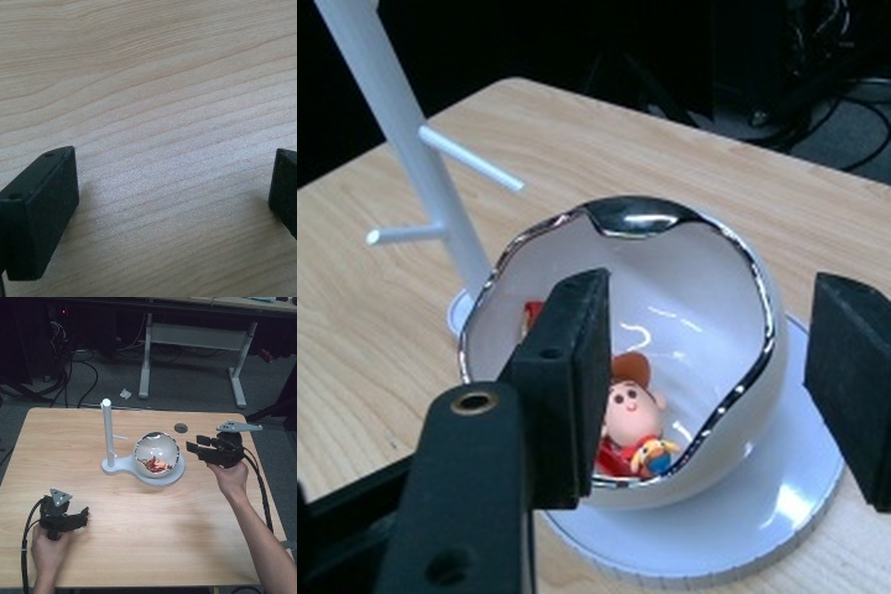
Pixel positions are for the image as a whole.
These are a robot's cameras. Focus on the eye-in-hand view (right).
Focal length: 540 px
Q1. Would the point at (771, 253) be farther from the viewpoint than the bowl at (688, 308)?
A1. Yes

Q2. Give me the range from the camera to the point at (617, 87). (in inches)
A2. 58.1in, roughly.

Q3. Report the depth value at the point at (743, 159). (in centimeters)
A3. About 42.9cm.

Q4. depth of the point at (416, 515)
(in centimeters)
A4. Close to 5.4cm.

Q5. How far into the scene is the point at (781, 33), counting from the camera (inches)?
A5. I'd estimate 53.2in.

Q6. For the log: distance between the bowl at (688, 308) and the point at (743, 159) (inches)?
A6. That's roughly 8.5in.

